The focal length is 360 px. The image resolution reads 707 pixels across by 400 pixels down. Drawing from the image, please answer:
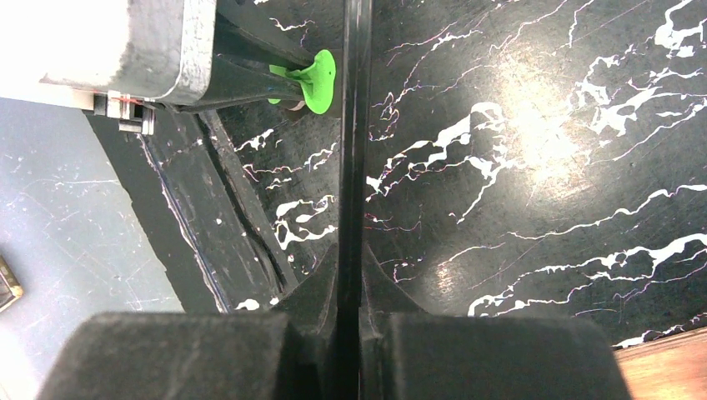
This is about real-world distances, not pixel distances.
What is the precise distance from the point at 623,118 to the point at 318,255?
0.248 meters

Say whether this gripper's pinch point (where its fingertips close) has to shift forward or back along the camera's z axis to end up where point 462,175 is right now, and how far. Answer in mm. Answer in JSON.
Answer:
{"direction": "forward", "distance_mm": 120}

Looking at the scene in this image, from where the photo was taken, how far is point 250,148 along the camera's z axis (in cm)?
32.2

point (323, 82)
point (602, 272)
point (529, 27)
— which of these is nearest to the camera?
point (323, 82)

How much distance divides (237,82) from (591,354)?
160 millimetres

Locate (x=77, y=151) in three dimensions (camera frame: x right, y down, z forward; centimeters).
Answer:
(-30.3, -5.7, 39.1)

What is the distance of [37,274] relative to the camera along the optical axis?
46.8cm

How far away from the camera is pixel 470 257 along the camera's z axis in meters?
0.282

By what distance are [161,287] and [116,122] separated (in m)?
0.182

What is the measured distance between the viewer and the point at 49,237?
17.39 inches

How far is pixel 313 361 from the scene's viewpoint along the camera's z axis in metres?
0.049

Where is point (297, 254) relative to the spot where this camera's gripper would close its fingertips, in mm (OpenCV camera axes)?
(-44, 29, 183)

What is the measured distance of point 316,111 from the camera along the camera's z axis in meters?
0.200

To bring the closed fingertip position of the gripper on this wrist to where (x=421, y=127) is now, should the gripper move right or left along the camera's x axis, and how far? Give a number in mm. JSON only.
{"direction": "right", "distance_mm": 58}

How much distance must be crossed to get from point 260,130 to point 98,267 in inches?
11.23

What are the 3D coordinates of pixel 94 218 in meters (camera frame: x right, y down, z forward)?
(-0.295, 0.017, 0.407)

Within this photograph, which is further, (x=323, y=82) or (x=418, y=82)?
(x=418, y=82)

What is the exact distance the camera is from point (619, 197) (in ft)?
0.788

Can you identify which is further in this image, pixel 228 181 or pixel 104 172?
pixel 104 172

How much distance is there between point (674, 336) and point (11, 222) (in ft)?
2.290

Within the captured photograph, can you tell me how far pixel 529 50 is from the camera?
0.776 ft

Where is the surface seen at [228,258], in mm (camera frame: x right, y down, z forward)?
(-126, 55, 362)

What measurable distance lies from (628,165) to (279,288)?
0.299m

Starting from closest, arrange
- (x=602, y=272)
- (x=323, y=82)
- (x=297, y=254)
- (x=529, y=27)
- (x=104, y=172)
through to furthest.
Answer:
(x=323, y=82)
(x=529, y=27)
(x=602, y=272)
(x=297, y=254)
(x=104, y=172)

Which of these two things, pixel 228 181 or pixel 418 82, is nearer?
pixel 418 82

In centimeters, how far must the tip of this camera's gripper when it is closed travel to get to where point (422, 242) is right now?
15.6

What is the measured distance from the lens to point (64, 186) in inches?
16.17
